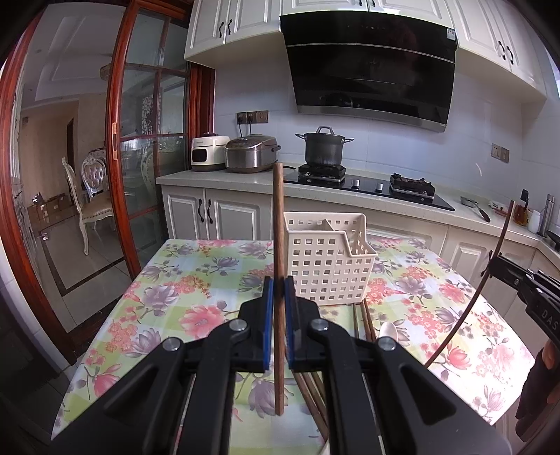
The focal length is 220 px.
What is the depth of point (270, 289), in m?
0.11
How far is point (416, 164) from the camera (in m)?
1.09
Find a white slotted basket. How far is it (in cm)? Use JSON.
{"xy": [329, 256], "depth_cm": 31.5}
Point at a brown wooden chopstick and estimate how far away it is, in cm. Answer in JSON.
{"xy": [315, 414], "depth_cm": 17.8}
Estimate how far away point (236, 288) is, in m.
0.40
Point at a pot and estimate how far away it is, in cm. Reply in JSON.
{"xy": [323, 147], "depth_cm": 95.4}
